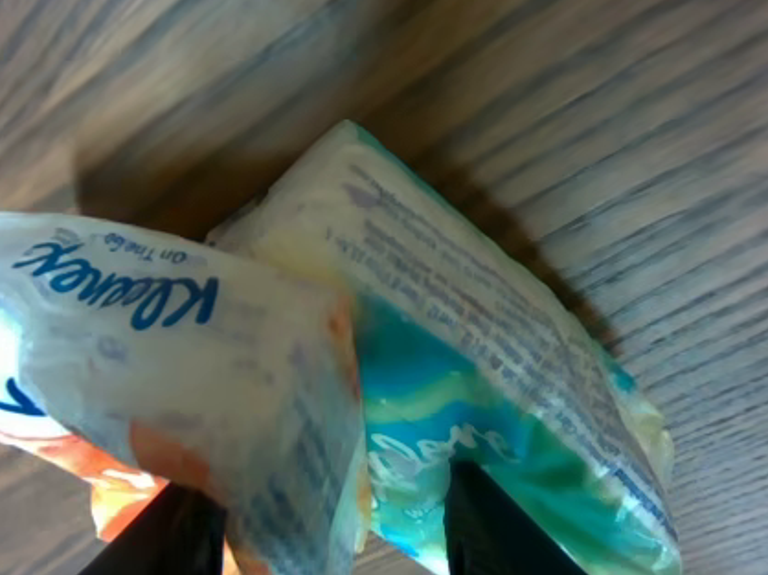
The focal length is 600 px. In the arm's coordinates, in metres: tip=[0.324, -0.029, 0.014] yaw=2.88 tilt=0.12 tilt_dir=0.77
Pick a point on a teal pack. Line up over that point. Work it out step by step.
Teal pack: pixel (504, 423)
Going straight down, the gripper lands at: (349, 490)
Error right in the picture ≈ 0.022 m
Error up in the picture ≈ 0.017 m
Picture right, in the arm's axes = (cos(yaw), sin(yaw)) = (cos(2.88), sin(2.88)) = (-0.966, 0.259)
Picture up, in the arm's axes = (-sin(yaw), cos(yaw)) = (-0.259, -0.966)
Move = error right × picture right + error up × picture up = 0.022 × (-0.966, 0.259) + 0.017 × (-0.259, -0.966) = (-0.026, -0.011) m
New position = tip + move = (0.324, -0.029) + (-0.026, -0.011) = (0.298, -0.040) m
Distance to move = √((-0.026)² + (-0.011)²) = 0.028 m
Lined up before moving (within 0.02 m)? 0.028 ≥ 0.02, so no
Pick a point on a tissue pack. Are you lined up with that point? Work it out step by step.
Tissue pack: pixel (120, 366)
Going straight down, the gripper lands at: (349, 490)
Error right in the picture ≈ -0.029 m
Error up in the picture ≈ 0.030 m
Picture right, in the arm's axes = (cos(yaw), sin(yaw)) = (cos(2.88), sin(2.88)) = (-0.966, 0.259)
Picture up, in the arm's axes = (-sin(yaw), cos(yaw)) = (-0.259, -0.966)
Move = error right × picture right + error up × picture up = -0.029 × (-0.966, 0.259) + 0.030 × (-0.259, -0.966) = (0.020, -0.036) m
New position = tip + move = (0.324, -0.029) + (0.020, -0.036) = (0.344, -0.065) m
Distance to move = √(0.020² + (-0.036)²) = 0.041 m
Lined up (within 0.02 m)? 0.041 ≥ 0.02, so no
